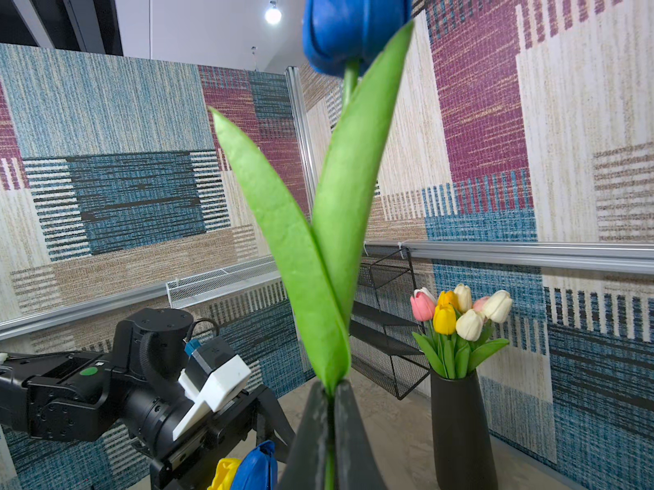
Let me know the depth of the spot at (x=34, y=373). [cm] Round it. 30 cm
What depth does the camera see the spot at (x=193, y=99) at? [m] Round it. 0.76 m
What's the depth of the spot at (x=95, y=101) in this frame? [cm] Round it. 65 cm
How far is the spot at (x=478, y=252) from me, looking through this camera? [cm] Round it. 49 cm
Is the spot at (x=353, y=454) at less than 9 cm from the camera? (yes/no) yes
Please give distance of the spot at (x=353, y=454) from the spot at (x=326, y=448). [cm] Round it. 1 cm
